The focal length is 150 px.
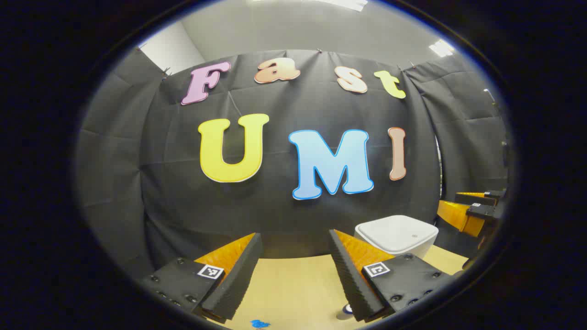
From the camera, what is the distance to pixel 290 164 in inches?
23.74

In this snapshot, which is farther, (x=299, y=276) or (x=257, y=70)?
(x=257, y=70)

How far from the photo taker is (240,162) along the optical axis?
588 millimetres

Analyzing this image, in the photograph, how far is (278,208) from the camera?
0.598 m

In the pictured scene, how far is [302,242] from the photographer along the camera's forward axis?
601 millimetres

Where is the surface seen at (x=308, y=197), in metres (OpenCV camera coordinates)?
(0.062, 0.135, 0.598)

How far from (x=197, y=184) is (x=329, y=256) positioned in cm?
75.3

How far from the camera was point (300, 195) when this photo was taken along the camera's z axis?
59.8 cm

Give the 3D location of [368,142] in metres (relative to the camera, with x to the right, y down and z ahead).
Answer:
(0.326, -0.128, 0.567)

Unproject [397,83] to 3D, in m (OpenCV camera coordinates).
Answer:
(0.587, -0.544, 0.529)

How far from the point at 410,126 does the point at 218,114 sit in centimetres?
96.7

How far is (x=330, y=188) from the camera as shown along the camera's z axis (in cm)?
58.9

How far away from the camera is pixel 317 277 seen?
44.6 cm

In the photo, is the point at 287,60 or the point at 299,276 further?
the point at 287,60

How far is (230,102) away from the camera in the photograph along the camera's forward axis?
0.589 m

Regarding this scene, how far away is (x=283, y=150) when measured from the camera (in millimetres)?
603

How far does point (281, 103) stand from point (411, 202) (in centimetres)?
84.7

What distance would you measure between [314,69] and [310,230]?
88.5 centimetres

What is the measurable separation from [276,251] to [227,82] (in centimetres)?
99.1

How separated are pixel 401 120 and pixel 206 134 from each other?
95.8cm
